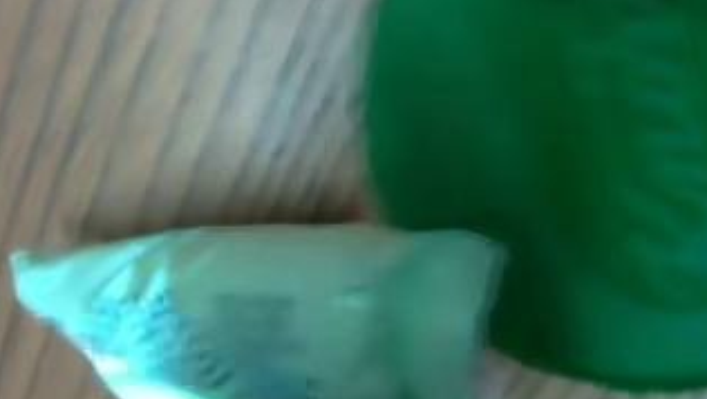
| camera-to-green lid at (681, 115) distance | 0.152 metres. |
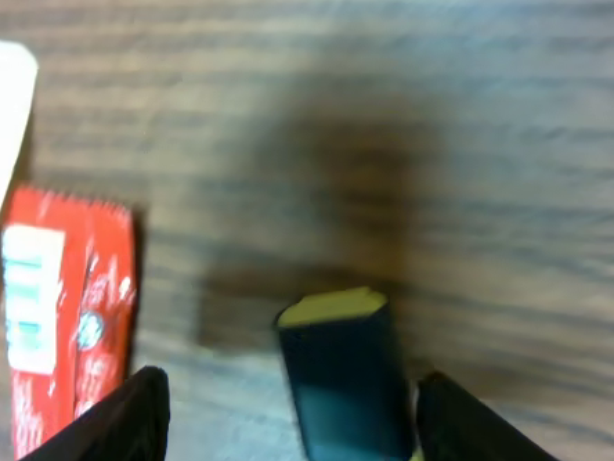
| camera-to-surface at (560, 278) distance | 0.095 metres. |
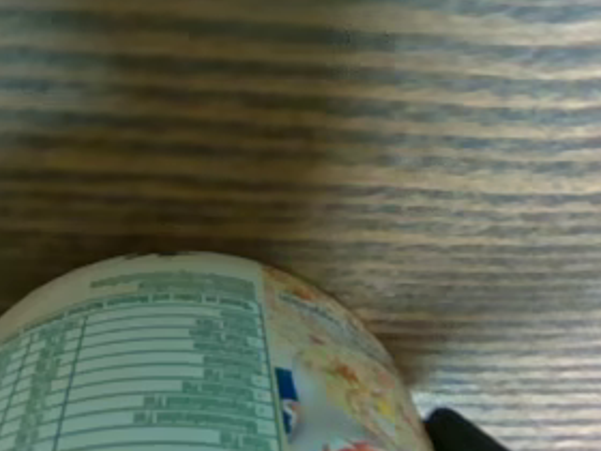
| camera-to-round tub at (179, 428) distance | 0.066 metres. |
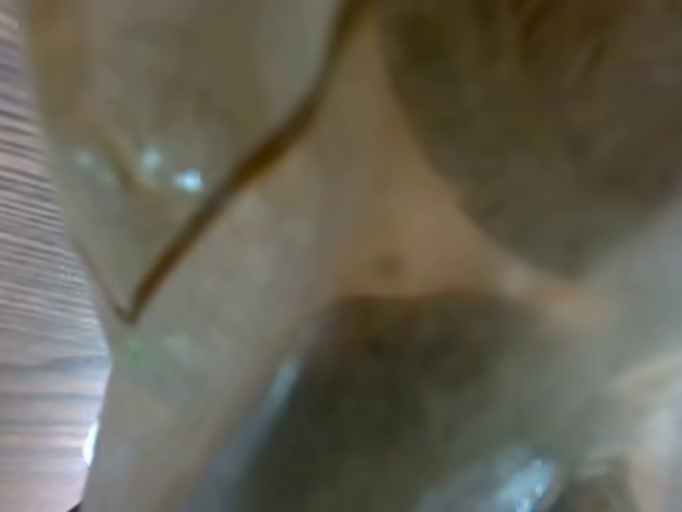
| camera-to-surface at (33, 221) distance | 0.116 metres. |
